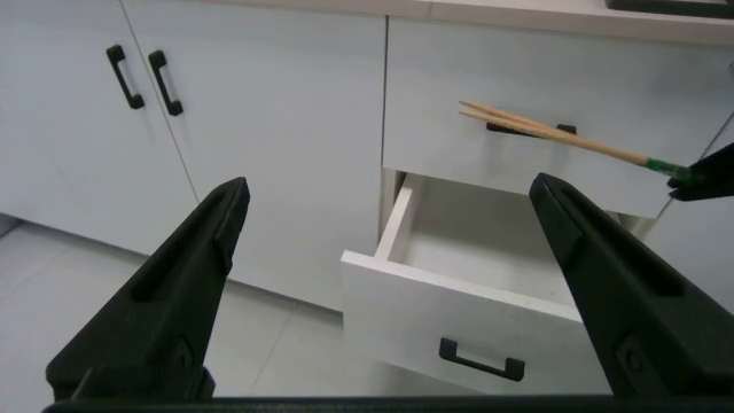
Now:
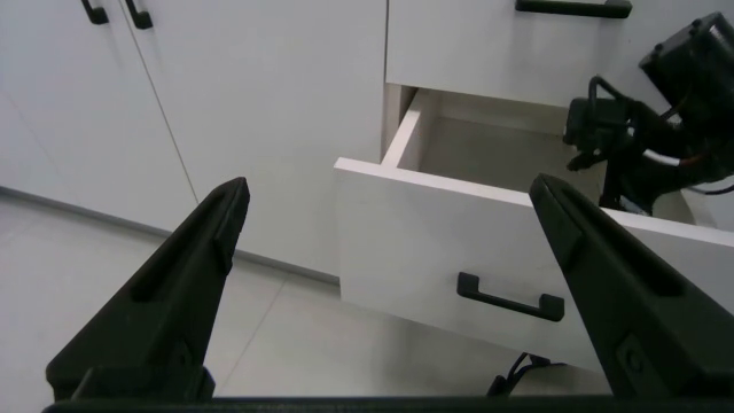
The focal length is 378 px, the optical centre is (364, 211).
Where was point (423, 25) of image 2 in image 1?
[414, 131]
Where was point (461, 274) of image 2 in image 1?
[443, 340]
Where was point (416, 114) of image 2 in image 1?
[409, 191]
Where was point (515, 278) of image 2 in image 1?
[484, 347]
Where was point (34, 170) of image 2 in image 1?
[66, 211]
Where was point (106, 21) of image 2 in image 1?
[142, 105]
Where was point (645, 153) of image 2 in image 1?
hidden
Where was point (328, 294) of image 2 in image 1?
[331, 324]
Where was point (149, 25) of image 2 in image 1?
[180, 112]
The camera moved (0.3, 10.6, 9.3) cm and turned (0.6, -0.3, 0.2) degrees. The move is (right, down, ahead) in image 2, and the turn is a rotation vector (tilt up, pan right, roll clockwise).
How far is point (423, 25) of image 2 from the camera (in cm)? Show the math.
Match in image 1: (414, 131)
Lens distortion: small
Corrected for the turn = (414, 131) rotated by (-0.6, 0.3, -0.2) degrees = (416, 135)
Parallax in y = 135 − 25 = 110 px
Pixels from centre = 135 − 211 = -76 px
Depth = (focal length × move down − pixels from centre × move ahead) ÷ parallax = (378 × 10.6 − (-76) × 9.3) ÷ 110 = (4006.8 − (-706.8)) ÷ 110 = 4713.6 ÷ 110 = 42.9 cm
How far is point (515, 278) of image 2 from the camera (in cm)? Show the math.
Match in image 1: (484, 347)
Lens distortion: small
Corrected for the turn = (484, 347) rotated by (-0.6, 0.3, -0.2) degrees = (487, 351)
Parallax in y = 351 − 278 = 73 px
Pixels from centre = 351 − 211 = 140 px
Depth = (focal length × move down − pixels from centre × move ahead) ÷ parallax = (378 × 10.6 − 140 × 9.3) ÷ 73 = (4006.8 − 1302) ÷ 73 = 2704.8 ÷ 73 = 37.1 cm
